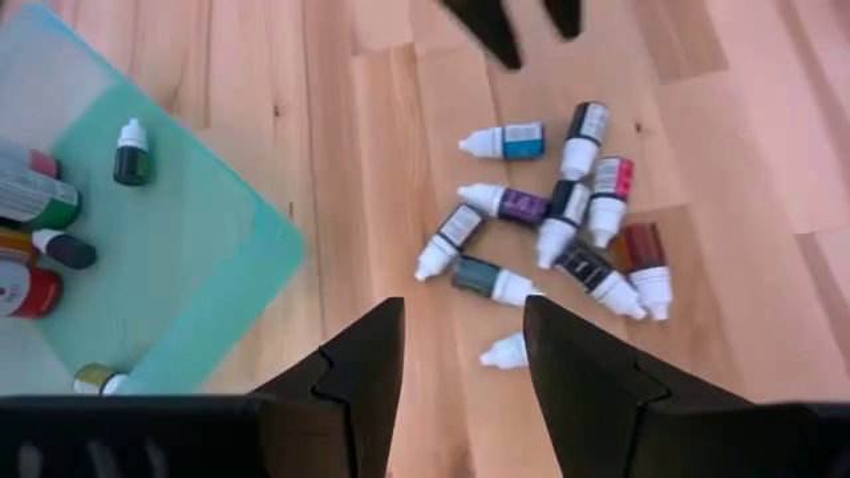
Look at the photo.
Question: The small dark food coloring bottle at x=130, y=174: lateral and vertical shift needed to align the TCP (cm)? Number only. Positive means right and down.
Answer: (-21.3, 0.0)

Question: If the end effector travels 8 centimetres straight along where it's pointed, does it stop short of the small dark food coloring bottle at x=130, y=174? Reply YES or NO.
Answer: YES

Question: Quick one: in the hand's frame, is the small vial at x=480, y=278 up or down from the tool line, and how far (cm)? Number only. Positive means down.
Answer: 3.8

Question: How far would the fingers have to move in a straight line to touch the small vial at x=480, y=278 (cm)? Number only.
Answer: 11.4

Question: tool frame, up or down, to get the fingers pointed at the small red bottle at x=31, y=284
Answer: down

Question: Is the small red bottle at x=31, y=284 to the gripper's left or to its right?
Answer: left

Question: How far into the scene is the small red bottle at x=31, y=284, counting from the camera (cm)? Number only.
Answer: 27.5

